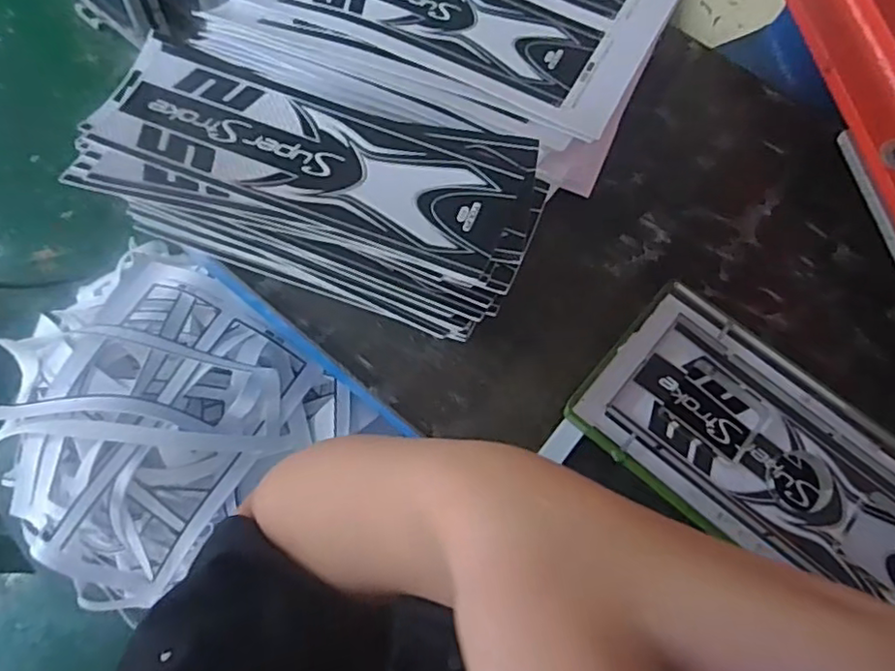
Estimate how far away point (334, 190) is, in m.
0.381
